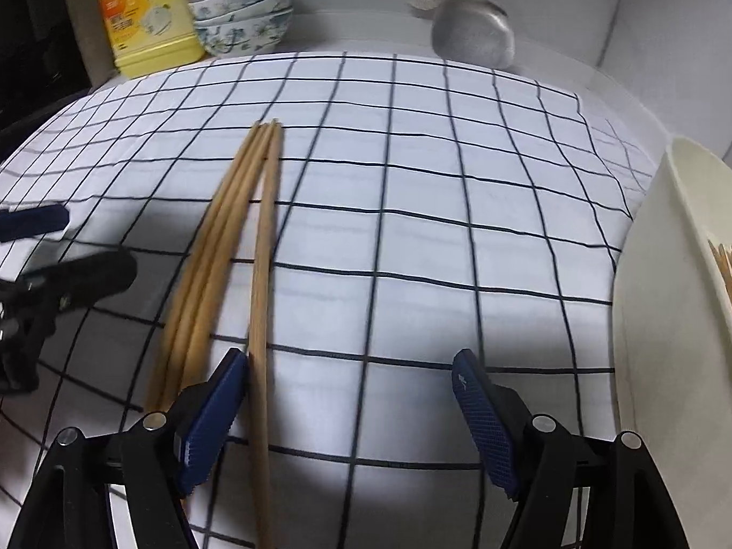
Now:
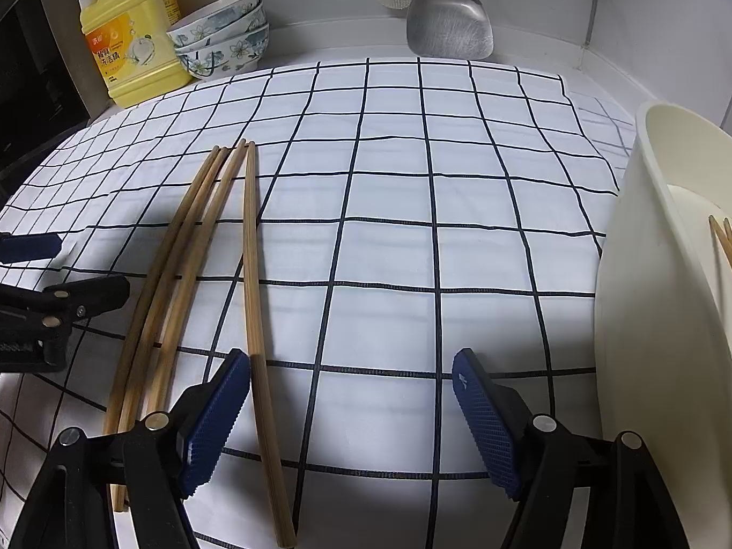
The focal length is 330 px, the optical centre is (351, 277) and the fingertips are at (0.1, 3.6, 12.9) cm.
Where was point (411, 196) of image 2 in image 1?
[445, 194]
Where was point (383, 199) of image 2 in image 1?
[419, 195]
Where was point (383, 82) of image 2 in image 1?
[411, 79]
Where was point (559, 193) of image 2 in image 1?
[578, 206]
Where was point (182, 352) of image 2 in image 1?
[216, 339]
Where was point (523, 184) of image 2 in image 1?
[546, 195]
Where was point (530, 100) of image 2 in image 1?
[548, 114]
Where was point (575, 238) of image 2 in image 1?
[593, 250]
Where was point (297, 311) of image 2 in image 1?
[339, 300]
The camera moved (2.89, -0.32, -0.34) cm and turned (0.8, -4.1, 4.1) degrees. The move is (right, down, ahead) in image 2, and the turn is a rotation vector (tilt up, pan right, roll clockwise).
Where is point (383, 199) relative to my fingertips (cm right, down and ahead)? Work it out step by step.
Same point in image 1: (419, 195)
Lens distortion: small
With the camera's turn undone = (419, 195) rotated by (-0.8, 4.1, -4.1) degrees = (438, 193)
Parallax in x = 438 - 383 = 55 px
Pixels from centre = 438 - 351 = 87 px
Depth = (focal length * move right - pixels from centre * move ahead) / parallax = (330 * 2.89 - 87 * (-0.34)) / 55 = (953.7 - (-29.58)) / 55 = 983.28 / 55 = 17.9 cm
Right of the camera = (x - centre x) * depth / focal length = (383 - 351) * 17.9 / 330 = 1.7 cm
Down from the camera = (y - centre y) * depth / focal length = (199 - 277) * 17.9 / 330 = -4.2 cm
Offset = (right, down, depth) - fingertips = (1.7, -4.2, 17.9) - (0.1, 3.6, 12.9) = (1.6, -7.8, 5.0) cm
Is that point where the fingertips would close? no
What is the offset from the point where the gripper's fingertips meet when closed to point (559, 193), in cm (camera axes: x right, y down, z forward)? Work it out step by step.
Same point in image 1: (578, 206)
Lens distortion: too large to triangulate
Depth ≈ 16.5 cm
Right of the camera ≈ 12.5 cm
Down from the camera ≈ -5.1 cm
Offset = (right, down, depth) - fingertips = (12.5, -5.1, 16.5) - (0.1, 3.6, 12.9) = (12.4, -8.7, 3.6) cm
Is that point where the fingertips would close? no
